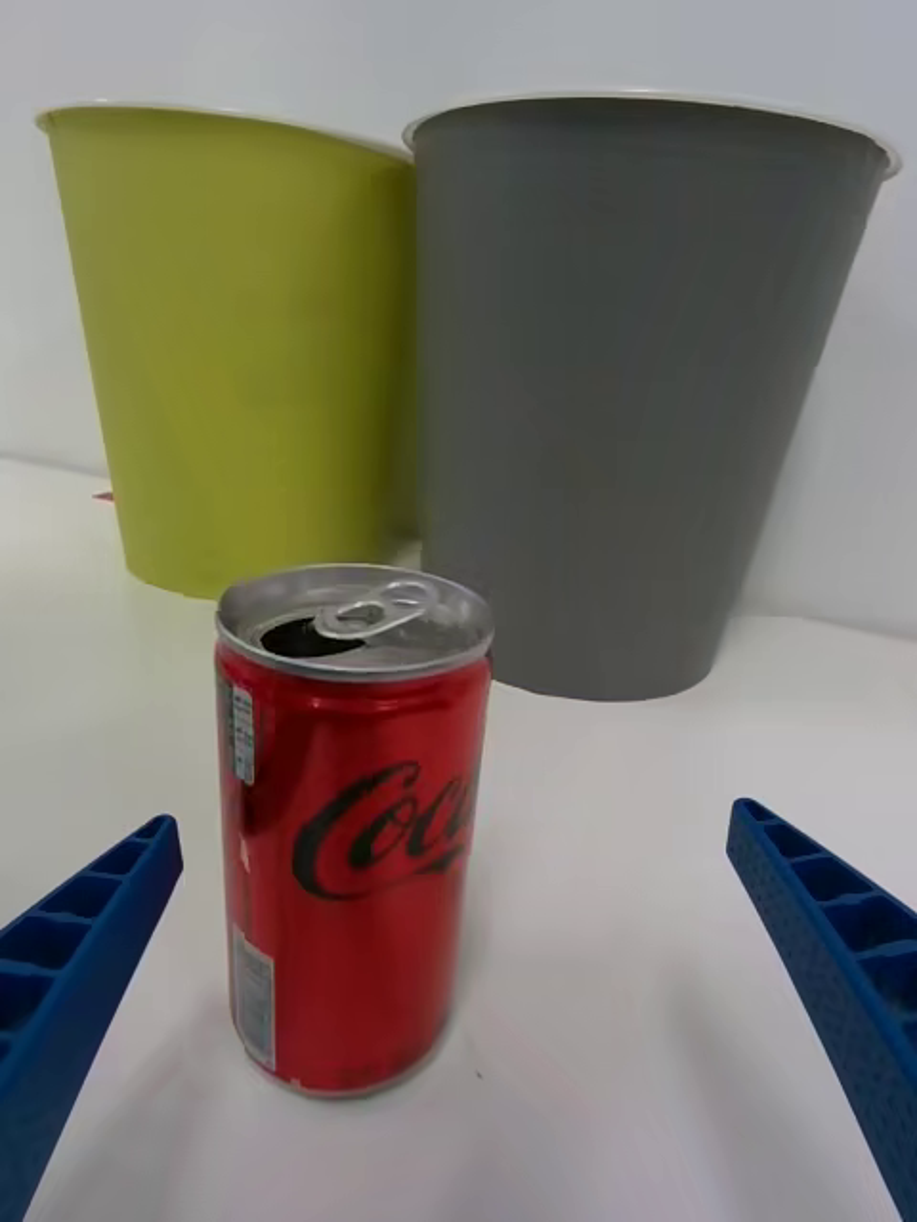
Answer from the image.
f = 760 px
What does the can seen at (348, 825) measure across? 48 mm
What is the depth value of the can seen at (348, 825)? 129 mm
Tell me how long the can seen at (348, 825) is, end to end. 111 mm
